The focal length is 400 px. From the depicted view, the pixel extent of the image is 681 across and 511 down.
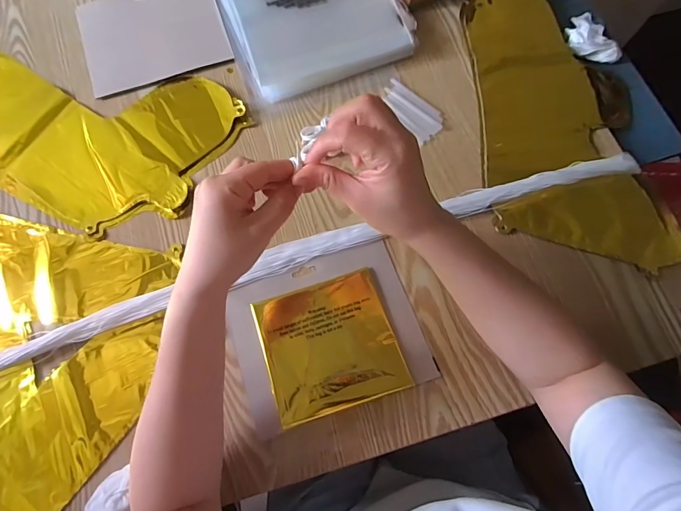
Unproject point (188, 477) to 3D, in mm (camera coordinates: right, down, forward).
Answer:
(-121, 176, 308)

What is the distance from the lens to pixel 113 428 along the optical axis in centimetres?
38.7

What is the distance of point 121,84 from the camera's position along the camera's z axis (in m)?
0.522

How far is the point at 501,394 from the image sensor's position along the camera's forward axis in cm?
42.4

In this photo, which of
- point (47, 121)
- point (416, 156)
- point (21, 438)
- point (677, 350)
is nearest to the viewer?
point (416, 156)

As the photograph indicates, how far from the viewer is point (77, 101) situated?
1.675ft

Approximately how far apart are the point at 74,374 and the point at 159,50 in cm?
43.8

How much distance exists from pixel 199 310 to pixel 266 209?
87 millimetres

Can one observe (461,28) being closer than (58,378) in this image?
No

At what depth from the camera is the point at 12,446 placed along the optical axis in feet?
1.261

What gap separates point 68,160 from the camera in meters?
0.486

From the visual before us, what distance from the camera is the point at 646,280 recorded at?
46.8cm

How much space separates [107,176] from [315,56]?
0.309m

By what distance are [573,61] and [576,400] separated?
17.45 inches

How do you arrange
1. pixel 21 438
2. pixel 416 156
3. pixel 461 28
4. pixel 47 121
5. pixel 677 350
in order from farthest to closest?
pixel 461 28, pixel 47 121, pixel 677 350, pixel 21 438, pixel 416 156

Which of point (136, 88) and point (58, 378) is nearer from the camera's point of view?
point (58, 378)

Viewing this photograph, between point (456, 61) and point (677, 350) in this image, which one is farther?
point (456, 61)

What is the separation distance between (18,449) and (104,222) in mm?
255

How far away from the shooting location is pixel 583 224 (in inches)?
18.92

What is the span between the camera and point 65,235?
455mm

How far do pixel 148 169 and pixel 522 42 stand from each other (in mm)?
525

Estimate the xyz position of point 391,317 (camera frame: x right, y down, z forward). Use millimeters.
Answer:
(53, 68, 438)

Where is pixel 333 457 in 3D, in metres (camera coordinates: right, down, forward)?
(-0.008, 0.202, 0.399)
